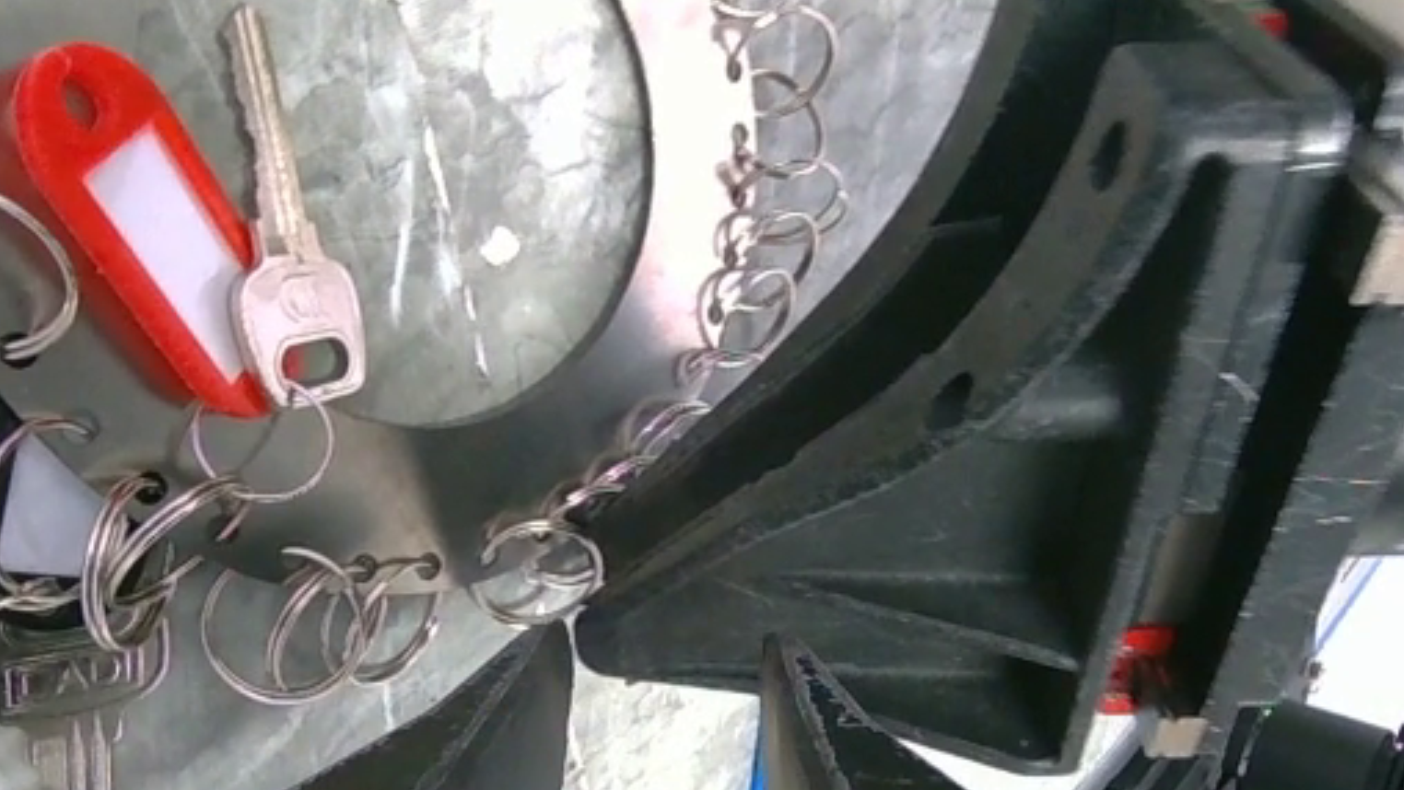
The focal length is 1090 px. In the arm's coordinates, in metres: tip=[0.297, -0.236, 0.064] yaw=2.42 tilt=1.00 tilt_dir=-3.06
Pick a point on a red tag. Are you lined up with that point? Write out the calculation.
Red tag: pixel (78, 136)
Spot straight below the gripper: (449, 578)
Error right in the image ≈ -0.055 m
Error up in the image ≈ 0.066 m
Image right, in the arm's axes = (cos(yaw), sin(yaw)) = (cos(2.42), sin(2.42)) = (-0.751, 0.661)
Image up, in the arm's axes = (-sin(yaw), cos(yaw)) = (-0.661, -0.751)
Move = error right × image right + error up × image up = -0.055 × (-0.751, 0.661) + 0.066 × (-0.661, -0.751) = (-0.002, -0.086) m
Target = tip + move = (0.297, -0.236) + (-0.002, -0.086) = (0.295, -0.322) m
Length of the move = √((-0.002)² + (-0.086)²) = 0.086 m
Lined up (within 0.02 m)? 0.086 ≥ 0.02, so no
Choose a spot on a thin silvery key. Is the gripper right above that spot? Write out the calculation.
Thin silvery key: pixel (299, 310)
Spot straight below the gripper: (449, 578)
Error right in the image ≈ -0.027 m
Error up in the image ≈ 0.046 m
Image right, in the arm's axes = (cos(yaw), sin(yaw)) = (cos(2.42), sin(2.42)) = (-0.751, 0.661)
Image up, in the arm's axes = (-sin(yaw), cos(yaw)) = (-0.661, -0.751)
Move = error right × image right + error up × image up = -0.027 × (-0.751, 0.661) + 0.046 × (-0.661, -0.751) = (-0.010, -0.052) m
Target = tip + move = (0.297, -0.236) + (-0.010, -0.052) = (0.287, -0.288) m
Length of the move = √((-0.010)² + (-0.052)²) = 0.053 m
Lined up (within 0.02 m)? 0.053 ≥ 0.02, so no
